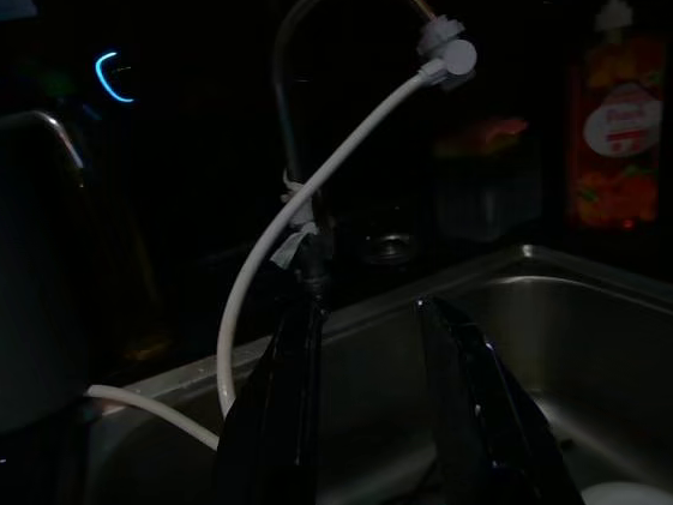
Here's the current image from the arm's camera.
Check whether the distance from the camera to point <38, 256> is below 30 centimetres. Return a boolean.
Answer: false
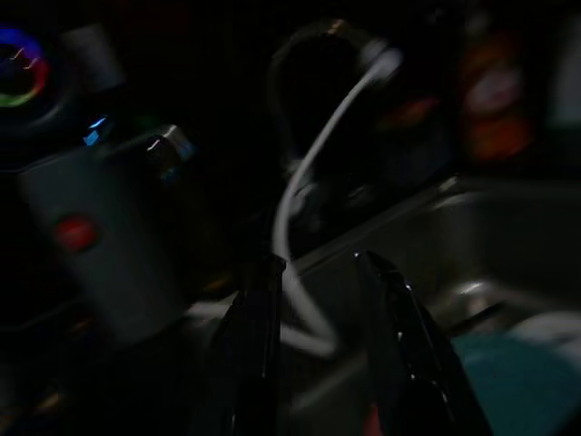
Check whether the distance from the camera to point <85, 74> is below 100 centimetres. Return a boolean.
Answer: true
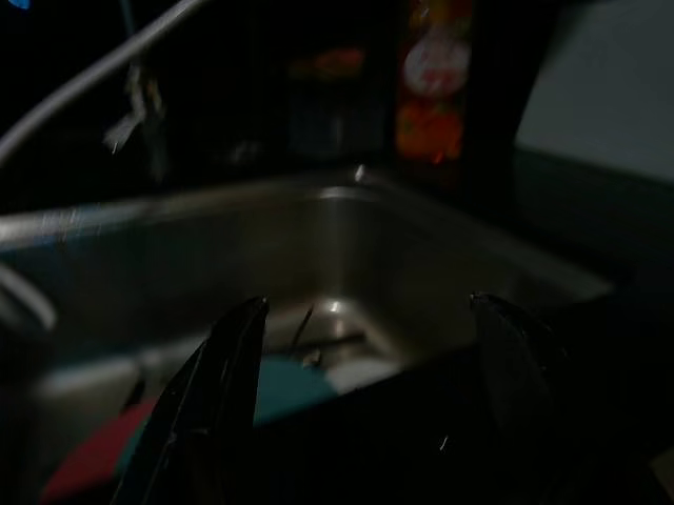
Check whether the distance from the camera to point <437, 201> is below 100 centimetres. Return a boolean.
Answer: true
